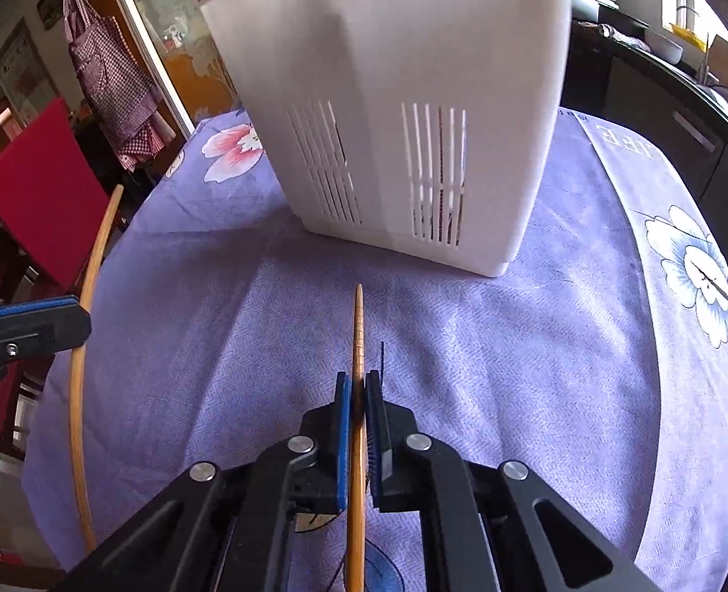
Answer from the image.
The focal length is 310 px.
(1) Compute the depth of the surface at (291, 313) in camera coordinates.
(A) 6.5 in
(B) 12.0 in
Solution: (A)
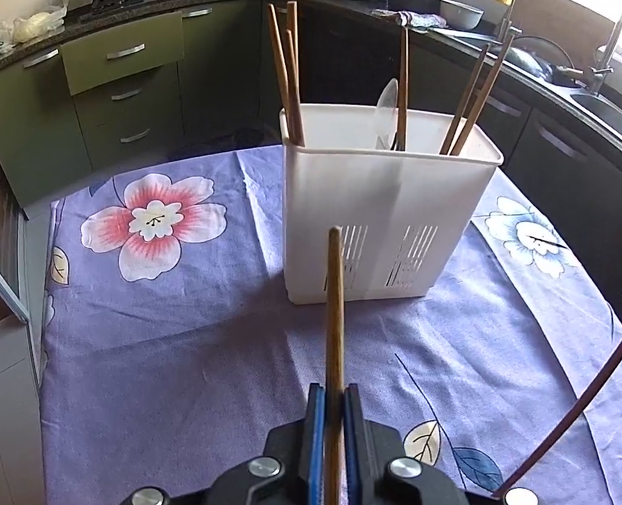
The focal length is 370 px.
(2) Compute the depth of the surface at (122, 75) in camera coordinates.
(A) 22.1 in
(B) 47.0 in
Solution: (B)
